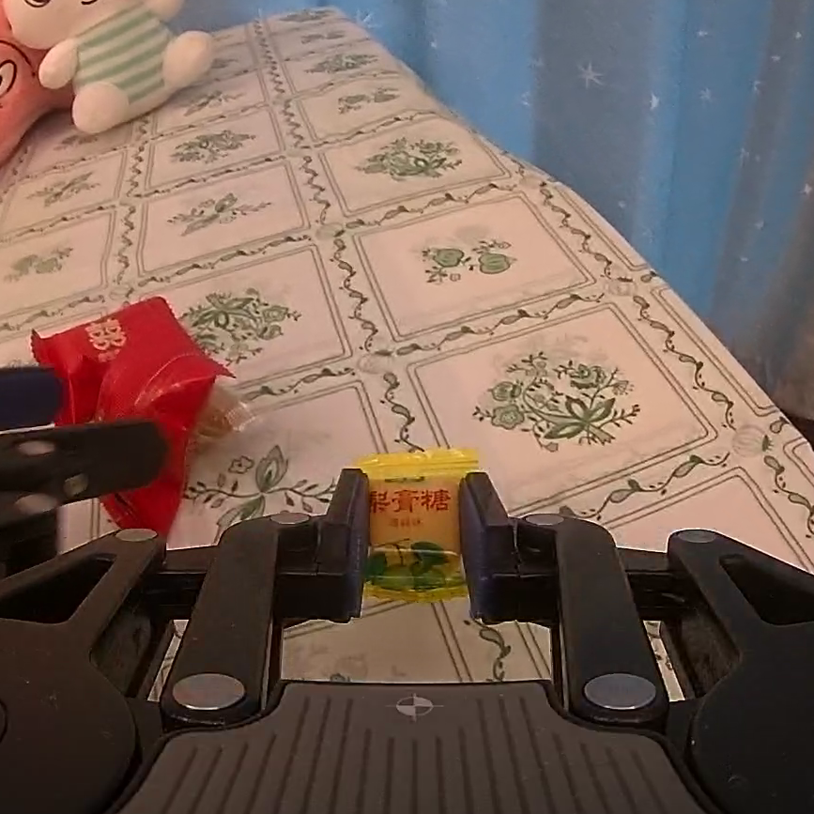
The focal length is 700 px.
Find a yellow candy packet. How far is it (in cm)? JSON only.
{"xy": [416, 531], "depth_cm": 13.0}
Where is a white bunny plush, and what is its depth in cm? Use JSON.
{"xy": [101, 8], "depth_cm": 41.5}
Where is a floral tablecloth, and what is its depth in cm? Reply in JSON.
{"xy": [463, 253], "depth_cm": 30.1}
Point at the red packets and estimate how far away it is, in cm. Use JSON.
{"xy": [134, 375], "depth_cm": 20.8}
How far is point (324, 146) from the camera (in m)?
0.385
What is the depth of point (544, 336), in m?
0.256
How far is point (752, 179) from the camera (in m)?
0.884
